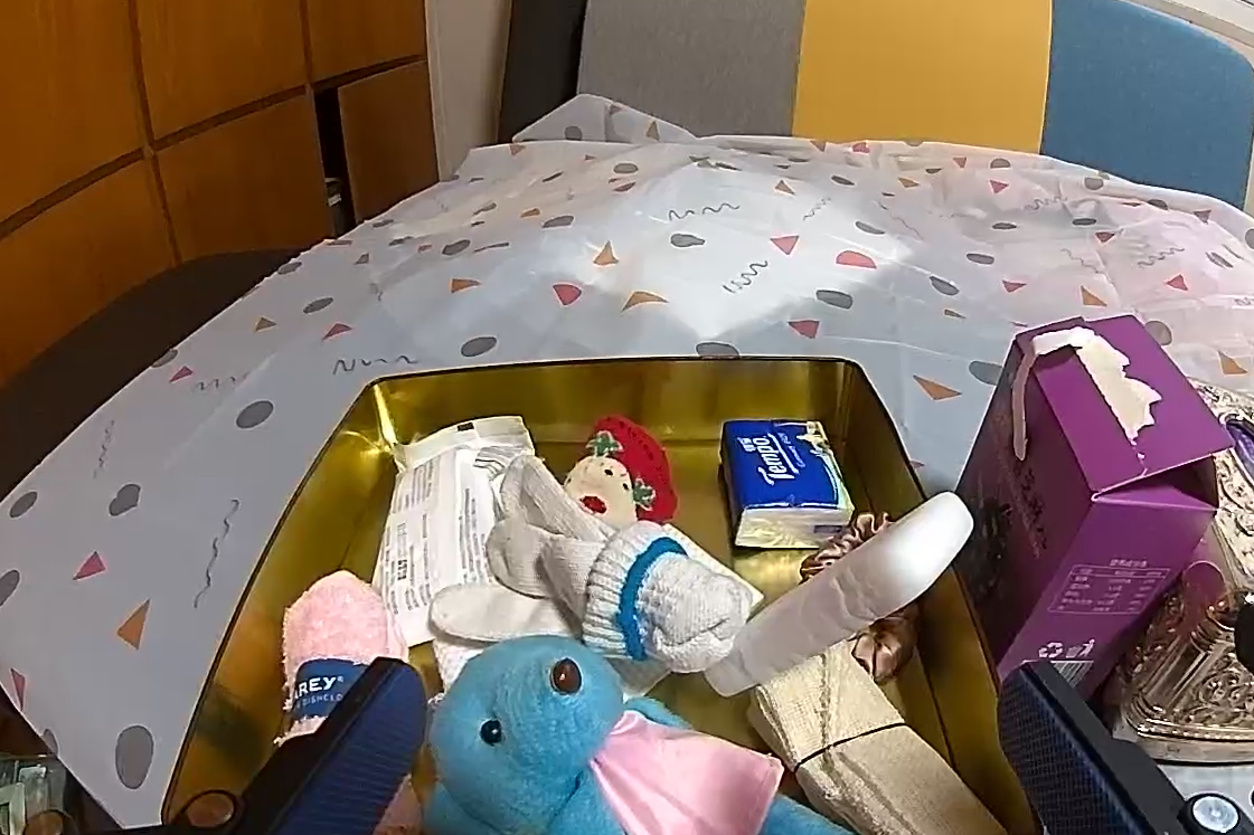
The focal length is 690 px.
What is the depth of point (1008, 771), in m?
0.185
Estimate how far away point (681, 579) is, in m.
0.222
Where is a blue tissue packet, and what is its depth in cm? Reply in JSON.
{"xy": [786, 493], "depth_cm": 31.4}
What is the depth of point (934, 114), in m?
0.902
